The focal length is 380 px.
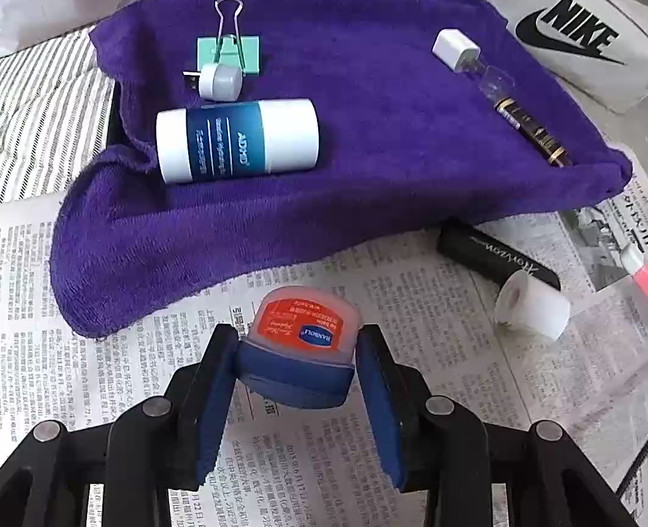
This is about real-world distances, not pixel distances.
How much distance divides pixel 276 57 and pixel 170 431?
0.247 m

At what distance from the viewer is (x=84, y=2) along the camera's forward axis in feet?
0.684

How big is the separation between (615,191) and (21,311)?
396 mm

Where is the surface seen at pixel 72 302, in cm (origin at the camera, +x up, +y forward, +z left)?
(-1.8, 12.9, 10.2)

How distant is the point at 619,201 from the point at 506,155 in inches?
5.28

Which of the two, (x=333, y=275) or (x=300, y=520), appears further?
(x=333, y=275)

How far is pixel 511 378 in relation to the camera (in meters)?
0.166

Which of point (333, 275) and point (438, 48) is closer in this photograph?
point (333, 275)

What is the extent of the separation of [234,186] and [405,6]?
235mm

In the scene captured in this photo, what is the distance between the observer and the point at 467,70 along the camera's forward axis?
275 mm

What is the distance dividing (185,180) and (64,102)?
0.136 meters

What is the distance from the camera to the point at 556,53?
305 millimetres

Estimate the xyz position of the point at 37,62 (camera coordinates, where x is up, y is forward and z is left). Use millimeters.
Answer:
(164, 211, 235)

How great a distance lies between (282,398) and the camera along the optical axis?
0.370ft

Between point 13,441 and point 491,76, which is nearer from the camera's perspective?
point 13,441

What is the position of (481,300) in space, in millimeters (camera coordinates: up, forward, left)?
(-20, 184, -82)

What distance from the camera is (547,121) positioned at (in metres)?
0.263

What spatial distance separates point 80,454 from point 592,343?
0.248 m

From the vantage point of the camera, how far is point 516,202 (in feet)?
0.639

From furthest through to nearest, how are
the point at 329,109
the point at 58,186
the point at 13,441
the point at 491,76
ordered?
1. the point at 491,76
2. the point at 329,109
3. the point at 58,186
4. the point at 13,441

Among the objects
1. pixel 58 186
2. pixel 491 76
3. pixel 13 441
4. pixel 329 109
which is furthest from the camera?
pixel 491 76

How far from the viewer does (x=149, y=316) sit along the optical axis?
0.150 metres

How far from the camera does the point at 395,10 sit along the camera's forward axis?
0.877 feet
